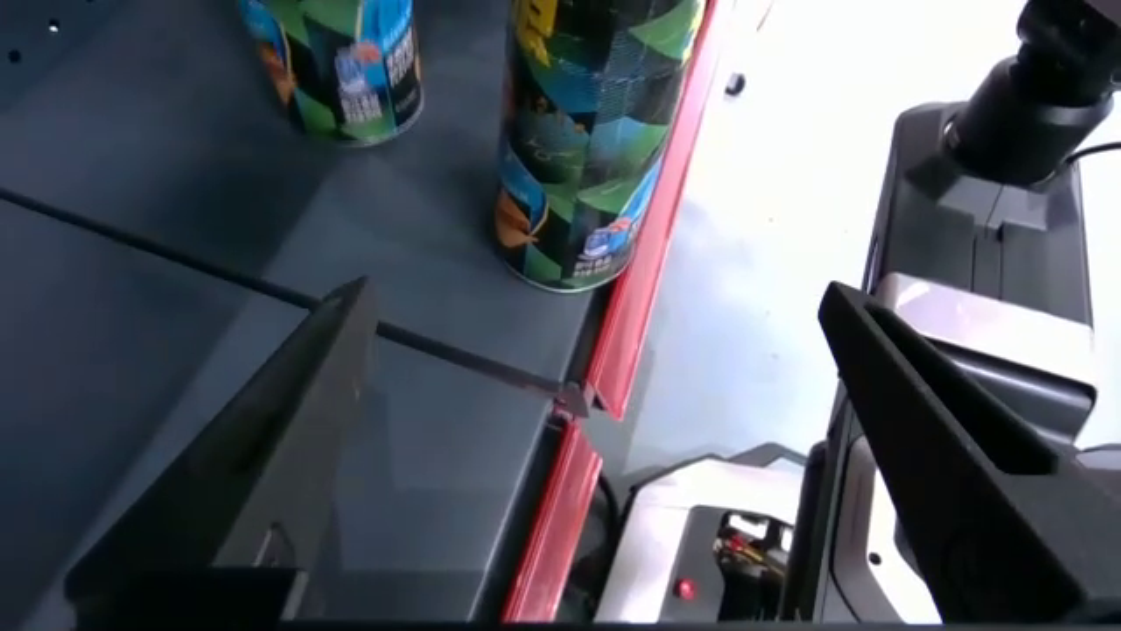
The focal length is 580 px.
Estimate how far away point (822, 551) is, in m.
0.365
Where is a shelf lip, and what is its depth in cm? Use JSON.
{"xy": [570, 489], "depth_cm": 22.5}
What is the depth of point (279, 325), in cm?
23.4
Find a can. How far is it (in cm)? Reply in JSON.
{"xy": [337, 44], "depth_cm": 22.9}
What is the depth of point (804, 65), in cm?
178.1
